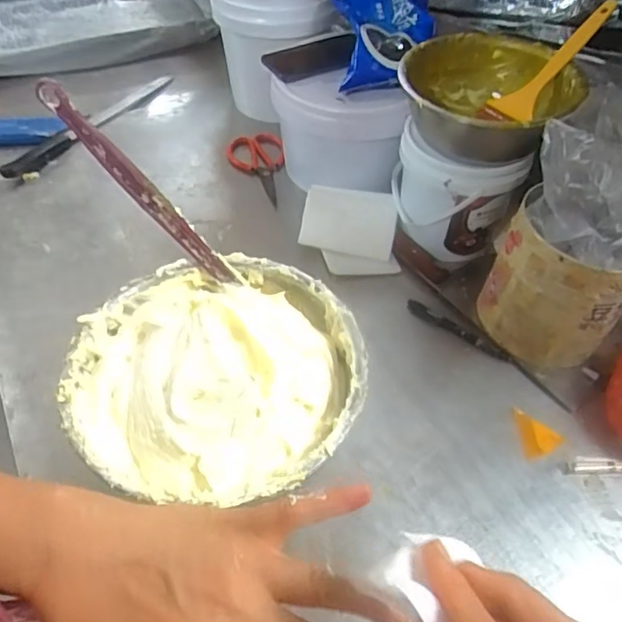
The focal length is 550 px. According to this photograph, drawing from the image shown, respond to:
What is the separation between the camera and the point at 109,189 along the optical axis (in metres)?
0.85

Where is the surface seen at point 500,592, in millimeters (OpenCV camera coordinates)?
(78, 116, 228)

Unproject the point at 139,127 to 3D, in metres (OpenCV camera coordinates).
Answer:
(-0.314, -0.335, 1.011)

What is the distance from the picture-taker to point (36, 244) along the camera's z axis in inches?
31.01

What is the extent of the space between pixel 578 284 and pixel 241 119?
676 millimetres

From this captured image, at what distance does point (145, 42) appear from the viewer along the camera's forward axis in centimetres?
119.3

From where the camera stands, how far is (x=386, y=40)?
0.73m

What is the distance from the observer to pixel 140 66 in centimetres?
118.1

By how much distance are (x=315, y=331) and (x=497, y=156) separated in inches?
11.16

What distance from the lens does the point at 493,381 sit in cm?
63.8

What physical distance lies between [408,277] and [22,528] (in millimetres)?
568

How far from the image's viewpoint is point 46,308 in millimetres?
715

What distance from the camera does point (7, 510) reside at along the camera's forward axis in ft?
0.86

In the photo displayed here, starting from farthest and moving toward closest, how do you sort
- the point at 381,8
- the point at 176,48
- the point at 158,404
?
the point at 176,48 > the point at 381,8 > the point at 158,404

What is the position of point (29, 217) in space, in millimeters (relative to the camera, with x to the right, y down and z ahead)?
(-423, -141, 831)

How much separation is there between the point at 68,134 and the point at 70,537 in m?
0.85

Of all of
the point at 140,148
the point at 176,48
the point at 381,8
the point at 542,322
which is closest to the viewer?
the point at 542,322

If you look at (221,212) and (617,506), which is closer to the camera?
(617,506)

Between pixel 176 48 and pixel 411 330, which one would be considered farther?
pixel 176 48

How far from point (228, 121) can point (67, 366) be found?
2.091ft

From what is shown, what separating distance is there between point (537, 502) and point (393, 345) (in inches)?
9.18

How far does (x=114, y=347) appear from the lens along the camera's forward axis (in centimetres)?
55.3

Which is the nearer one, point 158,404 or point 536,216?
point 158,404
